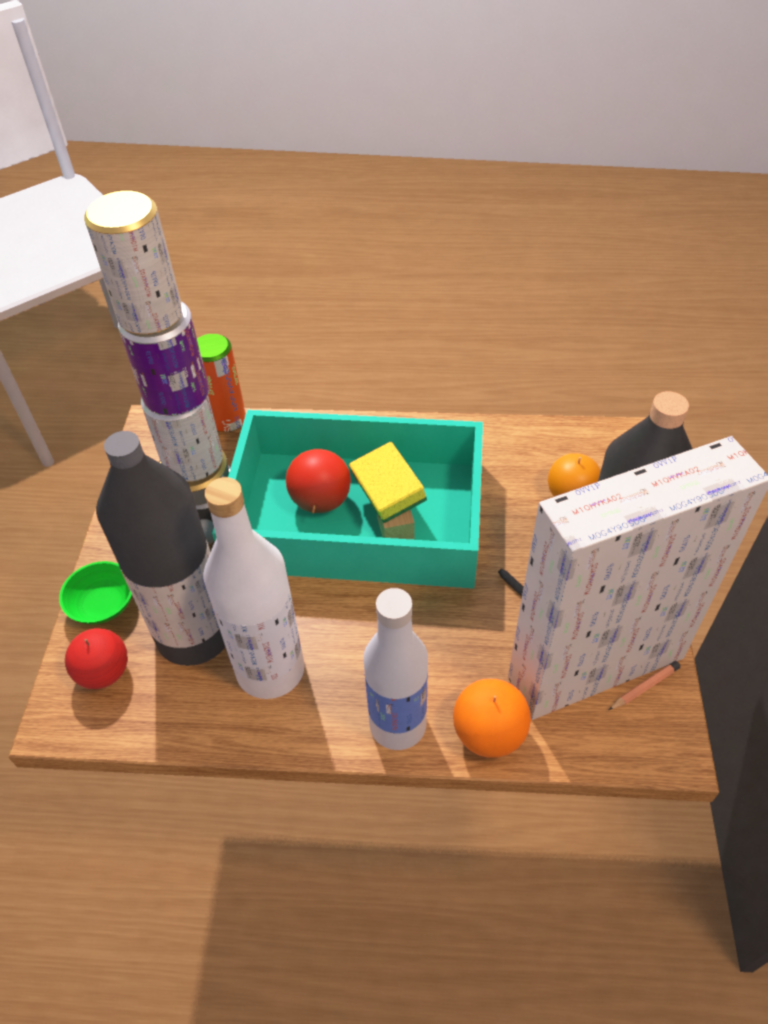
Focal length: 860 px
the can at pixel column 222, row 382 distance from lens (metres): 1.10
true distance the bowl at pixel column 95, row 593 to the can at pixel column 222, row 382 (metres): 0.31
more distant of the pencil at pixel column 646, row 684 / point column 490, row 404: point column 490, row 404
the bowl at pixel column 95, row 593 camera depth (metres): 1.01
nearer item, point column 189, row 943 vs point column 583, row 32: point column 189, row 943
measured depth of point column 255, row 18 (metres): 2.73
